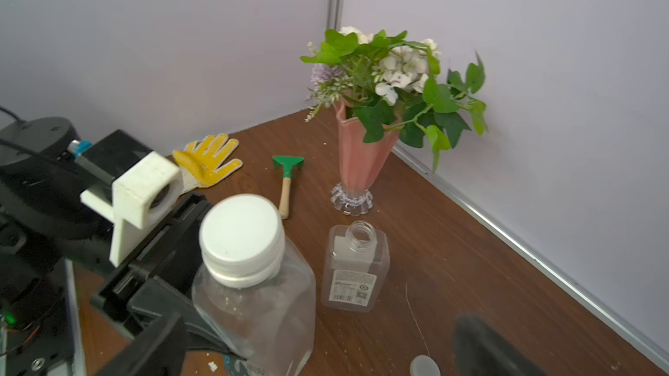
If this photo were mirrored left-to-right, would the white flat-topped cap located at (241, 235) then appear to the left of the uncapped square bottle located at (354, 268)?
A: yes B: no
B: no
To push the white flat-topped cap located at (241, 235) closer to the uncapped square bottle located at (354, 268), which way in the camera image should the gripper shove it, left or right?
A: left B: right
B: right
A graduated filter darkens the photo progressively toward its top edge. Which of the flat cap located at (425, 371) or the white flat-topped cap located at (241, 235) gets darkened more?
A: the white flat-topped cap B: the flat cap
A: the white flat-topped cap
